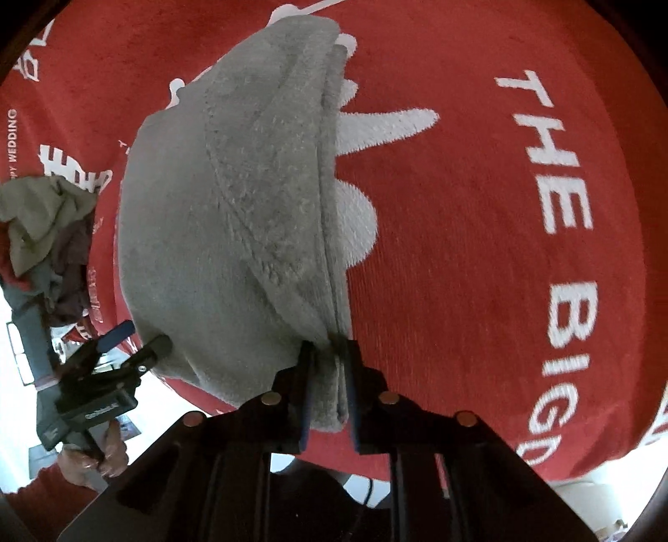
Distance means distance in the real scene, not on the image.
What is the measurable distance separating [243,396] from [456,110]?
0.214 m

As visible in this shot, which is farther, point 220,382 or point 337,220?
point 220,382

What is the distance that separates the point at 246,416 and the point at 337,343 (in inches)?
2.38

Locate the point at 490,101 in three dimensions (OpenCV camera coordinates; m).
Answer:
(0.087, -0.098, 0.090)

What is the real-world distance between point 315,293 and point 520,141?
13.1 cm

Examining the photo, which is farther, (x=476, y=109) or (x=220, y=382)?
(x=220, y=382)

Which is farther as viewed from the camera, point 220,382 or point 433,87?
point 220,382

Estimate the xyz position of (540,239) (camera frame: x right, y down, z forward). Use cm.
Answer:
(9.8, -2.0, 8.7)

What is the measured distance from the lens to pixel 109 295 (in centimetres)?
46.0

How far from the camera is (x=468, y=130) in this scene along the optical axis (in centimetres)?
9.8

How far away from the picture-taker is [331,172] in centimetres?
12.5

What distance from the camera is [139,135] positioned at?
6.94 inches

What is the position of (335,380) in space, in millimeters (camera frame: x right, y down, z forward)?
(4, 48, 122)

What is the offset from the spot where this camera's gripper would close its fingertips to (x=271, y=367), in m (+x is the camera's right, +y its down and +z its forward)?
(-0.033, 0.010, 0.008)

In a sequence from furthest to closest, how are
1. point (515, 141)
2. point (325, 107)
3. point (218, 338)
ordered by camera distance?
point (218, 338), point (325, 107), point (515, 141)

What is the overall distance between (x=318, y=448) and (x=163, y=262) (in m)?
0.178

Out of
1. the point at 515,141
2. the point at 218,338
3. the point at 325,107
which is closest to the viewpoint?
the point at 515,141

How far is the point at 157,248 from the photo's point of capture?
15.4 cm

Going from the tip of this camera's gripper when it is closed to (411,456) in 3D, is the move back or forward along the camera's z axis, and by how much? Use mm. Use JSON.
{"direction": "back", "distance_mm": 72}

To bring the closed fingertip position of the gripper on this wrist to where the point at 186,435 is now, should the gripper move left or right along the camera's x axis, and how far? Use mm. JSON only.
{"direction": "left", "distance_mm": 44}

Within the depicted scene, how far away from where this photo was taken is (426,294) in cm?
11.5

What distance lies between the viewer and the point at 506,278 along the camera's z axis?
97 mm

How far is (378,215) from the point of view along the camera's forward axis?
121 mm

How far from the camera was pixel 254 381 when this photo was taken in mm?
146

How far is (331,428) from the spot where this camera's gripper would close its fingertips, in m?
0.043

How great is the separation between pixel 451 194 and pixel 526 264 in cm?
4.9

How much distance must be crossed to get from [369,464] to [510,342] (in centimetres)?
12.5
